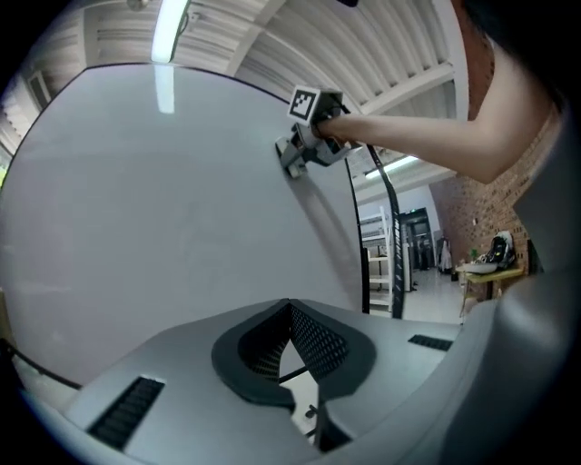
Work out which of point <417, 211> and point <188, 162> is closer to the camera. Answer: point <188, 162>
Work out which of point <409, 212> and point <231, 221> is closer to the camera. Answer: point <231, 221>
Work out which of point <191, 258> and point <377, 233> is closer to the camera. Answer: point <191, 258>
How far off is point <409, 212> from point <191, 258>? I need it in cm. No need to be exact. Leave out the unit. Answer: 426
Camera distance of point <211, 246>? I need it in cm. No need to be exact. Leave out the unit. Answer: 23
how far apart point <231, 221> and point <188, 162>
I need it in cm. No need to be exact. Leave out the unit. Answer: 15
